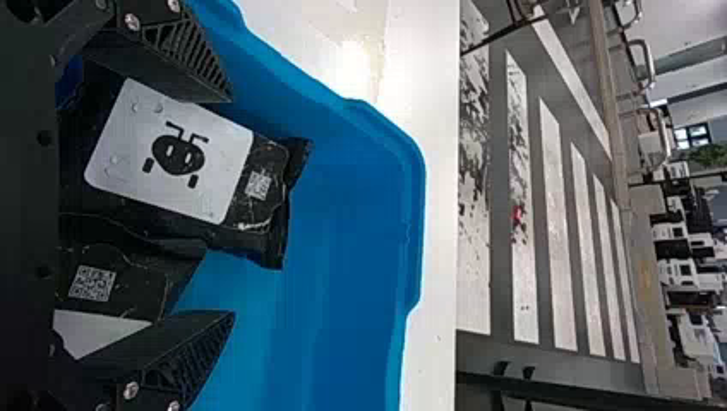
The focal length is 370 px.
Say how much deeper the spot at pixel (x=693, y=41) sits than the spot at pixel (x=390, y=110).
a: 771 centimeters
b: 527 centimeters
b

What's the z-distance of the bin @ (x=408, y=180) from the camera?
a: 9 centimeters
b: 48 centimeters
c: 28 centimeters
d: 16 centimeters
c

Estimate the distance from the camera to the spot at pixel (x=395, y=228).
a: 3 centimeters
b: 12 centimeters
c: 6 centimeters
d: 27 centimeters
d

